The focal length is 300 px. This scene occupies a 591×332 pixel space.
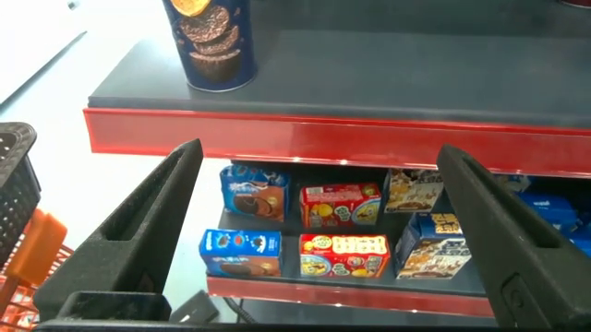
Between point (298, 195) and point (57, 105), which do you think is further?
point (57, 105)

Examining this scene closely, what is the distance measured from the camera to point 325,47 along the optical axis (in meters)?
0.300

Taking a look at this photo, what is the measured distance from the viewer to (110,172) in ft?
4.639

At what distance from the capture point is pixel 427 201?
0.593m

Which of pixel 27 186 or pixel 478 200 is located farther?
pixel 27 186

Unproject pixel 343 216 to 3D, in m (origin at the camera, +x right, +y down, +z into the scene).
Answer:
(0.093, 0.091, 0.580)

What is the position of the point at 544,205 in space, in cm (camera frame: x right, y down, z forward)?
(41.9, 6.1, 50.0)

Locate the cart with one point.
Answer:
(14, 175)

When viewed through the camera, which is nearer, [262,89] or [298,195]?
[262,89]

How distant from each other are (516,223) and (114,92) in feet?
0.913

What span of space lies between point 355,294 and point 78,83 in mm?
1998

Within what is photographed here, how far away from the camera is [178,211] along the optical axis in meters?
0.104

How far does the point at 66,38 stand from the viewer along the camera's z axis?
77.10 inches

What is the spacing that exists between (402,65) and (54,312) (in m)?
0.293

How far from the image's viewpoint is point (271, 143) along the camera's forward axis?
24.6 cm

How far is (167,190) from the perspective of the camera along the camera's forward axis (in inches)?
3.77

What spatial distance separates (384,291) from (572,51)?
42.0 centimetres

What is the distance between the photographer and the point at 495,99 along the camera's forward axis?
24.4cm
